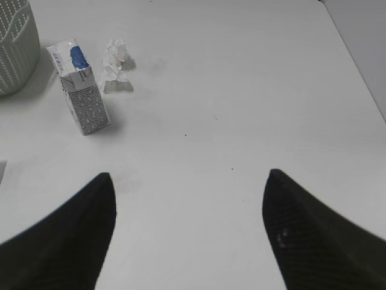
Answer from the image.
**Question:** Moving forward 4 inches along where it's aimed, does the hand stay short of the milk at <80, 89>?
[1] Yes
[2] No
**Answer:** [1]

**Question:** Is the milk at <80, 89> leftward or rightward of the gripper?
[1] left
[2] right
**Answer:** [1]

